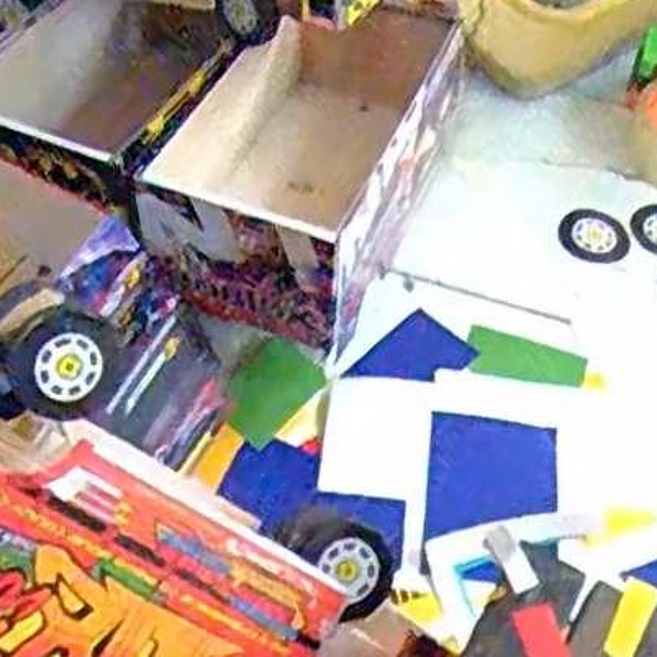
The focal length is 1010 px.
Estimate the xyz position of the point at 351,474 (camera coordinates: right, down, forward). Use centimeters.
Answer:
(1.5, 9.8, 68.4)

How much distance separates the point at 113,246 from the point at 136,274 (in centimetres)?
2.1

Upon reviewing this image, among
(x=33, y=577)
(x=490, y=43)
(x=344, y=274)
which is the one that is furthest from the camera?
(x=490, y=43)

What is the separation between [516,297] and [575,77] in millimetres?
231

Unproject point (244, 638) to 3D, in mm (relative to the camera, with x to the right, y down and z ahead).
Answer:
(-38, 140, 465)

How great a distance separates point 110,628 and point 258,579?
0.226ft

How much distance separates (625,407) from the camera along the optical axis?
718mm

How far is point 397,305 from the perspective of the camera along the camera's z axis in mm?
767

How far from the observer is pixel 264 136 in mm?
729

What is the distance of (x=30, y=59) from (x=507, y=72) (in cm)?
39.6

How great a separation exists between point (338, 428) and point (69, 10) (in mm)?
330

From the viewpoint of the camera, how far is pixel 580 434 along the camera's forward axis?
705 mm

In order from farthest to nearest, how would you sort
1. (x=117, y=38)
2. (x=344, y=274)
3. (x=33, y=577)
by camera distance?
(x=117, y=38) > (x=344, y=274) > (x=33, y=577)

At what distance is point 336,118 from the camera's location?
2.464 ft

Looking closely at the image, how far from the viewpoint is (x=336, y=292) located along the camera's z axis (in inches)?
23.32

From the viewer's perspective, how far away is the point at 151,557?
448mm

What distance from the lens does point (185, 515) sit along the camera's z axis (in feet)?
1.50

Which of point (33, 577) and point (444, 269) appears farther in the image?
point (444, 269)

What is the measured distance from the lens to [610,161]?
0.83 m

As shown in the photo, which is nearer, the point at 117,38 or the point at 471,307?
the point at 117,38

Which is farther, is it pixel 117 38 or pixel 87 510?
pixel 117 38

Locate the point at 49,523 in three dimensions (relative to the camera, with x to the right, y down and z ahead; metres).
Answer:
(-0.117, 0.082, 0.429)

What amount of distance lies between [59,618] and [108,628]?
2.2 cm
